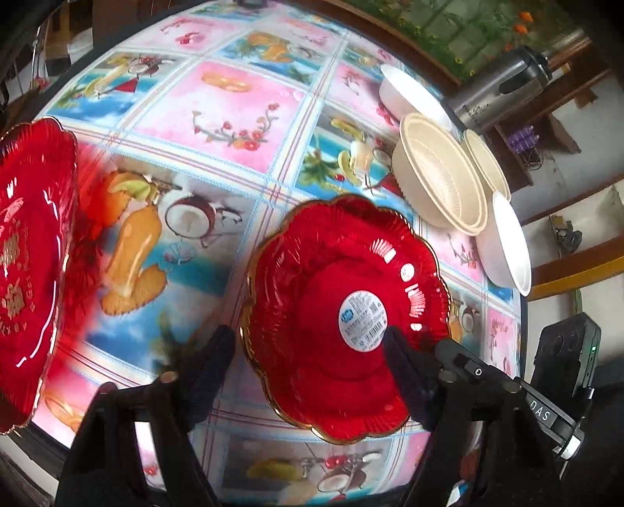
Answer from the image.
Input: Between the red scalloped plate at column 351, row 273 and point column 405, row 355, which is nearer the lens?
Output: Point column 405, row 355.
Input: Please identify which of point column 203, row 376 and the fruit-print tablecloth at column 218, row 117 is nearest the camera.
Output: Point column 203, row 376.
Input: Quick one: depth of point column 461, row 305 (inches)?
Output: 8.8 in.
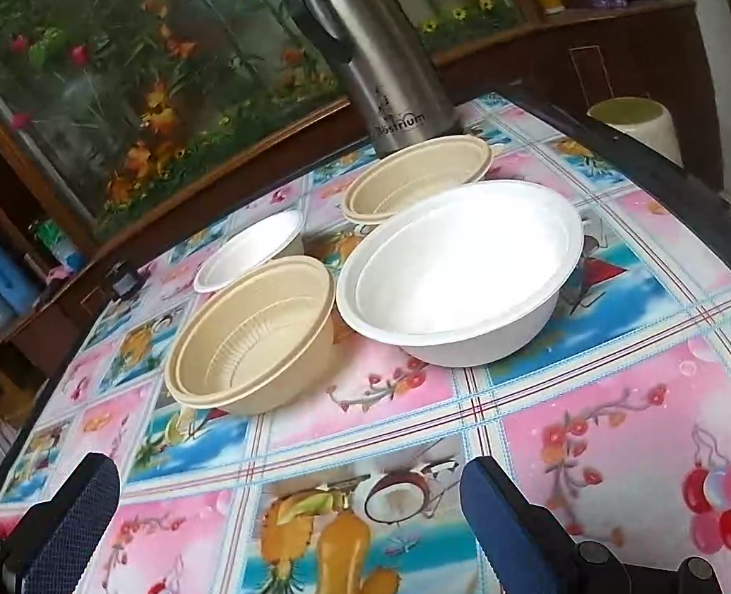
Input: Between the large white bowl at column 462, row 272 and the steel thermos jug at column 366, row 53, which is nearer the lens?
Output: The large white bowl.
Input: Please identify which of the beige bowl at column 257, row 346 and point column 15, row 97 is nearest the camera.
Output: The beige bowl at column 257, row 346.
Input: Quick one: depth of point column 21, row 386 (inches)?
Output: 67.5 in.
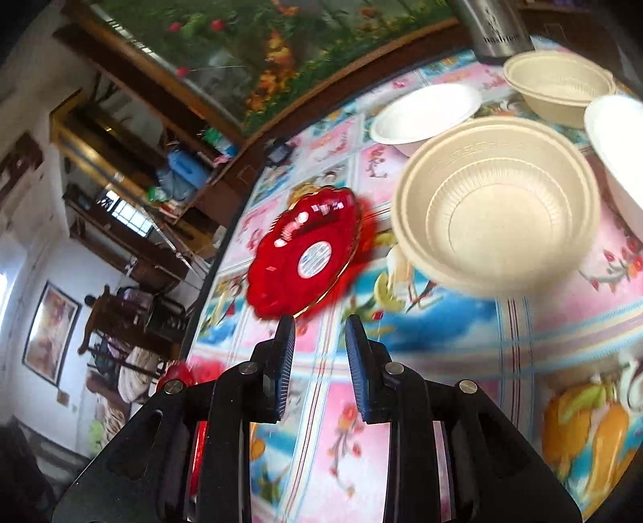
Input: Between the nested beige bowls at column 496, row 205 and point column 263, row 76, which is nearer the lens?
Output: The nested beige bowls at column 496, row 205.
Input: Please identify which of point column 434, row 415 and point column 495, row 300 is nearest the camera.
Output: Point column 434, row 415.
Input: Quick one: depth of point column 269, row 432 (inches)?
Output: 7.1 in.
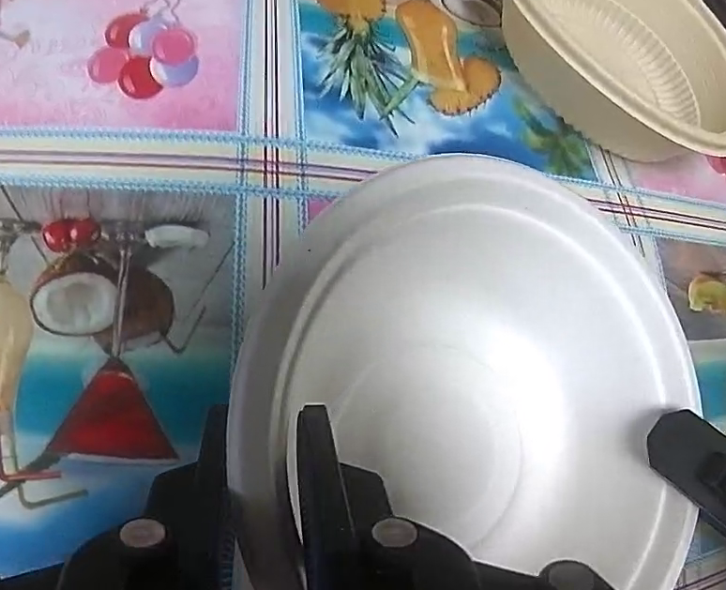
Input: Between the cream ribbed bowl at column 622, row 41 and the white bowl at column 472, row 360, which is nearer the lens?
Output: The white bowl.
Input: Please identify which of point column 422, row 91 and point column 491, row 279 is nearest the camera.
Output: Point column 491, row 279.
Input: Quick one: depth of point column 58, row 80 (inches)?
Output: 6.7 in.
